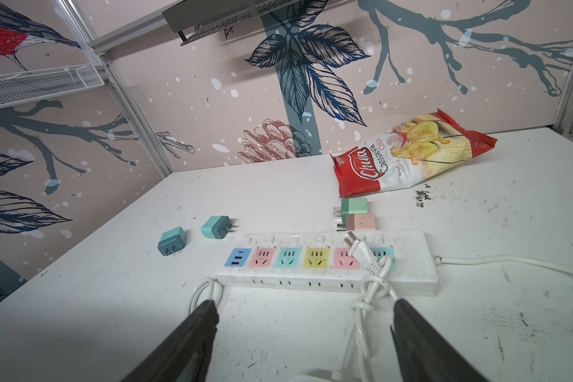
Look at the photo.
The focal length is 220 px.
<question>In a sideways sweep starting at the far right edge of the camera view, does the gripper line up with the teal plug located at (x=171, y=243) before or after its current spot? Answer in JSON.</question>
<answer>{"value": "after"}</answer>
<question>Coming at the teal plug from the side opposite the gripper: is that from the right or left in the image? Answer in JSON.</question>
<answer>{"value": "left"}</answer>
